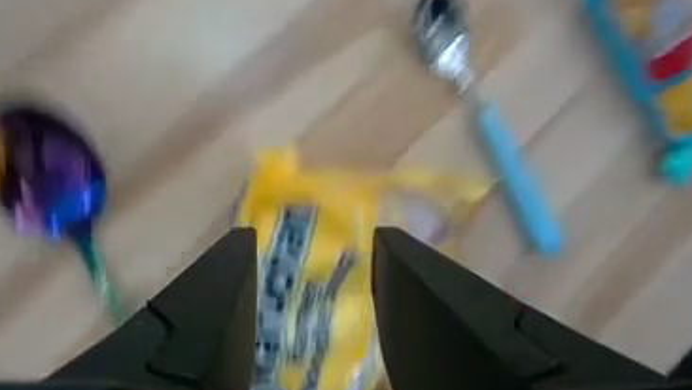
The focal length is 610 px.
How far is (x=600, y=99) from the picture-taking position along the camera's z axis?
13.58 inches

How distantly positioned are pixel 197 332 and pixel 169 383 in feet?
0.04

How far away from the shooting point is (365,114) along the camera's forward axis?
0.29 meters

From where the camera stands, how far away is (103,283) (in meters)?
0.26

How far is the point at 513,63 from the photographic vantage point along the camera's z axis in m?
0.32

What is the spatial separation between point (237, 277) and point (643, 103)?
0.31m

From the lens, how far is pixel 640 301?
38.8 cm

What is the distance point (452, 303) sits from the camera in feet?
0.26

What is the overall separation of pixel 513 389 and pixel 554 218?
0.30 m

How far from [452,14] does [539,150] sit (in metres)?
0.09

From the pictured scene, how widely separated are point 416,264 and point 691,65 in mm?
291

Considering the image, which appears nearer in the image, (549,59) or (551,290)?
(549,59)

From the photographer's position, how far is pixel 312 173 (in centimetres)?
25.6

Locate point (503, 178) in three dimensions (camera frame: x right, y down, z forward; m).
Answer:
(0.079, -0.009, 0.326)

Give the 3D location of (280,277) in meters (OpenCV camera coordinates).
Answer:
(-0.027, 0.033, 0.249)

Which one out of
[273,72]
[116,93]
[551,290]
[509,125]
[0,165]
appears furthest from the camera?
[551,290]

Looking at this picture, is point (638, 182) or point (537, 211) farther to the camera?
point (638, 182)

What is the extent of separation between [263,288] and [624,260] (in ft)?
0.75

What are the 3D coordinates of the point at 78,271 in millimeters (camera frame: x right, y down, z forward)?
(-114, 33, 251)

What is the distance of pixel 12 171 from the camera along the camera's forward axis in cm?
21.4

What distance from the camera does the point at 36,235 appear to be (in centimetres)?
24.0

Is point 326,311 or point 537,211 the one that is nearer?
point 326,311

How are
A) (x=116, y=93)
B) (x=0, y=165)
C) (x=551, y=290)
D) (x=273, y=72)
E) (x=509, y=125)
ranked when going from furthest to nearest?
(x=551, y=290) → (x=509, y=125) → (x=273, y=72) → (x=116, y=93) → (x=0, y=165)
